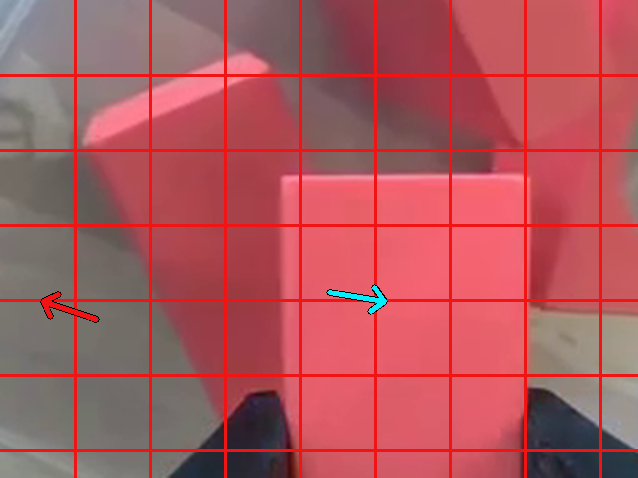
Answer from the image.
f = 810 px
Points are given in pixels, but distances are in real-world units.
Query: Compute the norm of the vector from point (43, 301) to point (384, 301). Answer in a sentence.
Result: The real-world distance between point (43, 301) and point (384, 301) is approximately 0.090 meters.
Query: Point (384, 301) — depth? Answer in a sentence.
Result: Seen from the camera, point (384, 301) lies at a depth of 0.095 meters.
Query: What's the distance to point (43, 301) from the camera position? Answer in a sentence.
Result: Seen from the camera, point (43, 301) lies at a depth of 0.160 meters.
